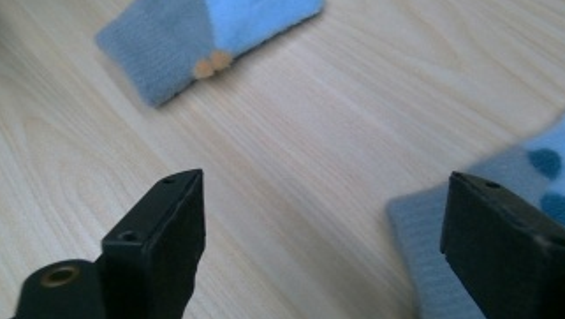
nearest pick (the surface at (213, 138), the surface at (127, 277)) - The surface at (127, 277)
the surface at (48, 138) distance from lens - 19.7 cm
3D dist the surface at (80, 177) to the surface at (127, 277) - 14.2 cm
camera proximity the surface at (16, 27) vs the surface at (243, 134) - The surface at (243, 134)
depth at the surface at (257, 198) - 17.1 cm
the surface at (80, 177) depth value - 18.6 cm
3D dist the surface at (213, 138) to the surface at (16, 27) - 14.9 cm
